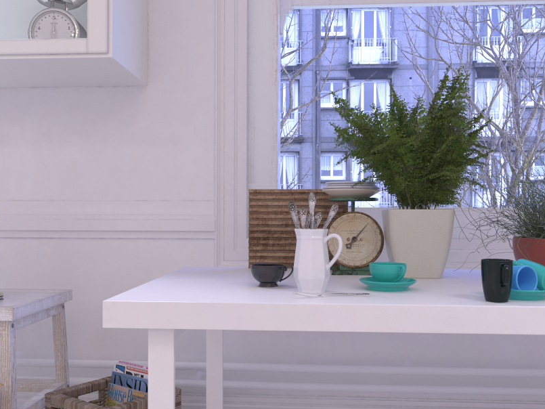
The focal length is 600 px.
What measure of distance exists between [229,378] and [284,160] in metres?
3.51

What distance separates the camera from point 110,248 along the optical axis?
2.13 metres

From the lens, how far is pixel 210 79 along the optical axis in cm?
212

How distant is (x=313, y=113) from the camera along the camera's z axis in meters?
5.44

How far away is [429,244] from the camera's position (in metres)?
1.49

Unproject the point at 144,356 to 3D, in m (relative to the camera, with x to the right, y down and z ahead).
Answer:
(-0.45, 0.54, 2.12)

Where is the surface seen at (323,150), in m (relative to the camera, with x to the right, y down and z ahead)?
(0.46, -0.48, 5.43)

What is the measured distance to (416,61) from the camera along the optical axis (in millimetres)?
3608

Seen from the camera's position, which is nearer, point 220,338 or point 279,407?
point 220,338

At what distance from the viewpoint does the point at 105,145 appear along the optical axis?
2.14 metres

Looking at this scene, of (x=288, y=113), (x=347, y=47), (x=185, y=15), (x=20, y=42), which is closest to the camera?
(x=20, y=42)

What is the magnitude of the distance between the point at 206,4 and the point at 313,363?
131cm

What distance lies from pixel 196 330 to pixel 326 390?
495mm

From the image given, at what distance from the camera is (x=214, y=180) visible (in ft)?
6.93

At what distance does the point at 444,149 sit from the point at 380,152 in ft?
0.50

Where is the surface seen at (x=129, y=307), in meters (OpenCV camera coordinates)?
(-0.26, 0.19, 1.09)

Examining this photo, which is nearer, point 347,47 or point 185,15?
point 185,15

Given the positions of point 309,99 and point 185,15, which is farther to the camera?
point 309,99

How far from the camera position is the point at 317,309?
3.52 feet

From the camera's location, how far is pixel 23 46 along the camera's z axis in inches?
69.1

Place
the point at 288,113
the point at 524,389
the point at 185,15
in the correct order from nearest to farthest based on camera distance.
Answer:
the point at 524,389, the point at 185,15, the point at 288,113

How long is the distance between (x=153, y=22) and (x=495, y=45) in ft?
13.4

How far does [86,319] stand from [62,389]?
43cm
